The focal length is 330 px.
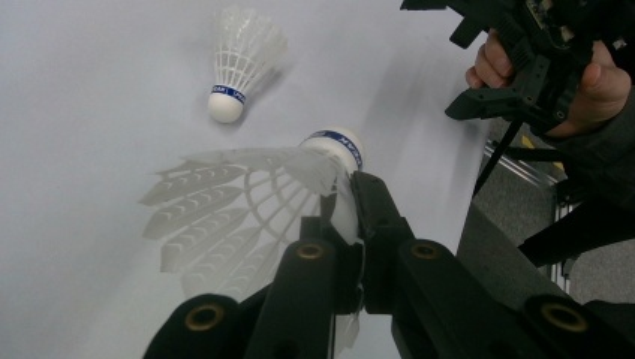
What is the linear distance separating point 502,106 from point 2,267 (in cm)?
31.4

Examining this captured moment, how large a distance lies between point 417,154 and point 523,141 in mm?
1456

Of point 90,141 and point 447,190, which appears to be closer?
point 90,141

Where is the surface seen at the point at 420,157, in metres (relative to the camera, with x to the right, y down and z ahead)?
(0.096, -0.020, 0.305)

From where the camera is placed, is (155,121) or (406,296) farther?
(155,121)

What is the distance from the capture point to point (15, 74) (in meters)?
0.225

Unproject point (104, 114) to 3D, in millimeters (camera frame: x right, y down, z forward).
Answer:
(-154, -47, 233)

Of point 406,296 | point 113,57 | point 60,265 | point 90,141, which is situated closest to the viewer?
point 406,296

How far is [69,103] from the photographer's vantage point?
0.749 ft

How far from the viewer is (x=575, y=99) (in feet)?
0.881

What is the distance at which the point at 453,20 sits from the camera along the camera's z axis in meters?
0.411

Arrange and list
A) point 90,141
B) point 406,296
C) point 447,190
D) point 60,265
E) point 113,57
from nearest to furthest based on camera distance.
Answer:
point 406,296
point 60,265
point 90,141
point 113,57
point 447,190

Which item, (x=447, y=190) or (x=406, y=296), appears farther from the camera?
(x=447, y=190)

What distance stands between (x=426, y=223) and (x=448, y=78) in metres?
0.182

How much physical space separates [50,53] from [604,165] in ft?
1.605

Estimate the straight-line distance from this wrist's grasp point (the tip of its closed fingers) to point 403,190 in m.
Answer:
0.184

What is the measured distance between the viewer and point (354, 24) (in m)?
0.353

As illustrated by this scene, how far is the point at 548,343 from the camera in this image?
5.2 cm

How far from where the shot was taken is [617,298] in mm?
1232

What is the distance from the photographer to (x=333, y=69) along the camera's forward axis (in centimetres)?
31.8

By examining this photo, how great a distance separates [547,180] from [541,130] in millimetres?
1466

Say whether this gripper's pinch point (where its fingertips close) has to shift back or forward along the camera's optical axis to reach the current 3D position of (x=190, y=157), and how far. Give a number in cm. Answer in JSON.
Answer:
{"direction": "forward", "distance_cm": 12.6}

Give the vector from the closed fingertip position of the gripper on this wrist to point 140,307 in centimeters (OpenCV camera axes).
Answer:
(-11.6, 6.9, 8.0)

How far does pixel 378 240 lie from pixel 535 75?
217mm

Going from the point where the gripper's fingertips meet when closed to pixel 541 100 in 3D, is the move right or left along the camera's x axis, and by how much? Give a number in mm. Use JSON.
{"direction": "right", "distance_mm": 146}

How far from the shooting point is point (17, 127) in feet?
0.695

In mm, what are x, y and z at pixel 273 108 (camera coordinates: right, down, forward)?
(-38, -61, 279)
